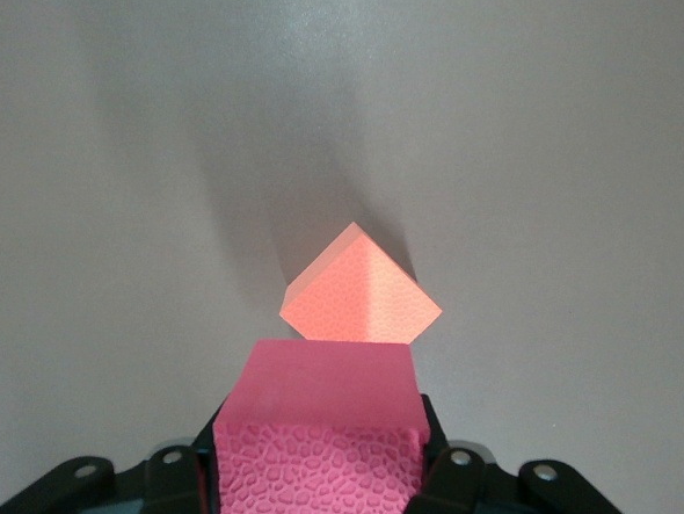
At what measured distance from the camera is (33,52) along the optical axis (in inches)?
10.31

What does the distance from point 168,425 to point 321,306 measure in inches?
6.10

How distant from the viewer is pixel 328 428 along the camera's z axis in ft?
0.38

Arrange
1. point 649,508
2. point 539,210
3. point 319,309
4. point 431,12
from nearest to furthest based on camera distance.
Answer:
point 319,309 → point 431,12 → point 539,210 → point 649,508

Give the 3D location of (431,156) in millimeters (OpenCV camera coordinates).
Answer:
(56, -63, 278)

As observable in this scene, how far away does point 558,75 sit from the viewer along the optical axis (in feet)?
0.90

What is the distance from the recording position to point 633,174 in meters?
0.28

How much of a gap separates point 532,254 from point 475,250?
39mm

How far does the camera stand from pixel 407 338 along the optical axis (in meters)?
0.23

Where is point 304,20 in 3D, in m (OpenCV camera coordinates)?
(-0.022, -0.138, 0.264)

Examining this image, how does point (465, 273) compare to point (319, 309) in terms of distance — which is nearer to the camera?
point (319, 309)

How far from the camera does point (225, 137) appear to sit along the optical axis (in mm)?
273

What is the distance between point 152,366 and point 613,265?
1.025 feet

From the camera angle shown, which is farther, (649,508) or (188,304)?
(649,508)

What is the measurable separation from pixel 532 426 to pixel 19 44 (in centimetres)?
40.2

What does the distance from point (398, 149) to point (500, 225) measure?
0.270ft

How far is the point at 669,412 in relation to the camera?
12.33 inches

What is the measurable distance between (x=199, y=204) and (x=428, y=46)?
0.17m

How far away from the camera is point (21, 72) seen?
0.26 meters

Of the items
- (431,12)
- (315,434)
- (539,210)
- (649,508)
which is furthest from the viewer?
(649,508)

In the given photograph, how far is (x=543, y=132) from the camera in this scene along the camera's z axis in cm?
27.8

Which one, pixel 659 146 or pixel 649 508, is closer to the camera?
pixel 659 146

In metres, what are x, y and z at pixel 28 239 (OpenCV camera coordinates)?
(-0.191, -0.011, 0.278)
